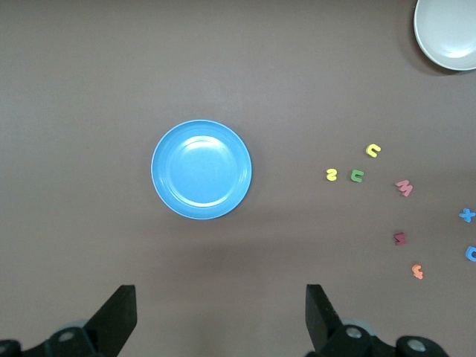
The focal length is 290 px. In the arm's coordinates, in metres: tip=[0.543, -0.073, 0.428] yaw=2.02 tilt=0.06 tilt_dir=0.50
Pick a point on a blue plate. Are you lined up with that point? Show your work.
Blue plate: pixel (201, 167)
Spot straight below the gripper: (234, 182)
Offset right in the picture ≈ -0.066 m
Offset up in the picture ≈ 0.031 m
Picture right, in the arm's axes = (cos(yaw), sin(yaw)) = (cos(2.02), sin(2.02)) = (-0.434, 0.901)
Picture up, in the arm's axes = (-sin(yaw), cos(yaw)) = (-0.901, -0.434)
Move = offset right × picture right + offset up × picture up = -0.066 × (-0.434, 0.901) + 0.031 × (-0.901, -0.434) = (0.001, -0.073) m
Target = tip + move = (0.543, -0.073) + (0.001, -0.073) = (0.544, -0.146) m
Length of the move = √(0.001² + (-0.073)²) = 0.073 m
Lined up (within 0.02 m)? 0.073 ≥ 0.02, so no
